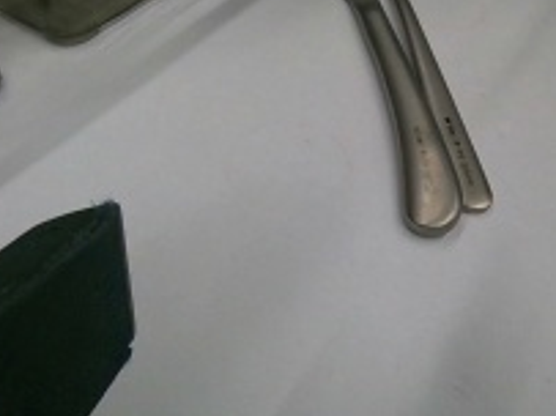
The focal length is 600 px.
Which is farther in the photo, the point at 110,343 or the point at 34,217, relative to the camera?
the point at 34,217

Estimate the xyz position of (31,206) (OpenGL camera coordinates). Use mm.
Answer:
(-69, 1, -179)

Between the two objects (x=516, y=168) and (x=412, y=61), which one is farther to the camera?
(x=412, y=61)

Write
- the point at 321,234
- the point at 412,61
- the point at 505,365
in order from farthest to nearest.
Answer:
the point at 412,61, the point at 321,234, the point at 505,365

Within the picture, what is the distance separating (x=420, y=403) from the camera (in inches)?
5.72

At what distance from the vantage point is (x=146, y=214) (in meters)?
0.179

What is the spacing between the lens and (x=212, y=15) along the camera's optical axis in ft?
0.783

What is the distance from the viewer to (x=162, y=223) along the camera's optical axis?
0.580ft

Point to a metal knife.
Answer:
(387,64)

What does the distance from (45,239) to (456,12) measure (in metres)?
0.221

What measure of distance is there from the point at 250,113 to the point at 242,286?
6.7cm

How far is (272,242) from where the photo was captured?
6.84 inches

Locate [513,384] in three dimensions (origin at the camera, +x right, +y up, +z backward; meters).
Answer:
(0.061, -0.046, -0.148)

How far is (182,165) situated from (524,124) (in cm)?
12.2

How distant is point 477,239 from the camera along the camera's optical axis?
176mm

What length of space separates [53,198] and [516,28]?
19.4 cm

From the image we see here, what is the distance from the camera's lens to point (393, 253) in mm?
173

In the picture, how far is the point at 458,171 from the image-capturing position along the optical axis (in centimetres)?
18.9
